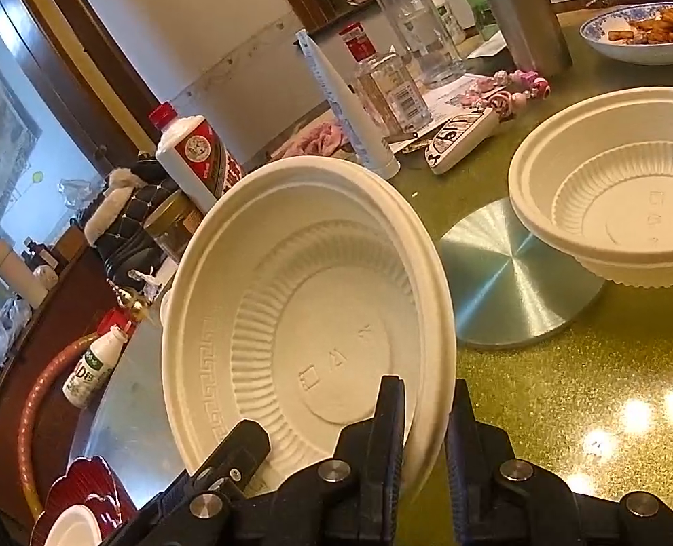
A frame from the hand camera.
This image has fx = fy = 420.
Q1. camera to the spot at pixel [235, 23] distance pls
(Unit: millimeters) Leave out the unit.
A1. 1492

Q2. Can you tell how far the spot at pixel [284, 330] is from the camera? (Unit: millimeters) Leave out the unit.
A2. 201

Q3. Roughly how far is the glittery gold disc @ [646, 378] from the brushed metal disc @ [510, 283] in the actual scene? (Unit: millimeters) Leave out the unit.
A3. 94

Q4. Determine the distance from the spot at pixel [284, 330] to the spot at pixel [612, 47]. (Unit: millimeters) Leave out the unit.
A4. 377

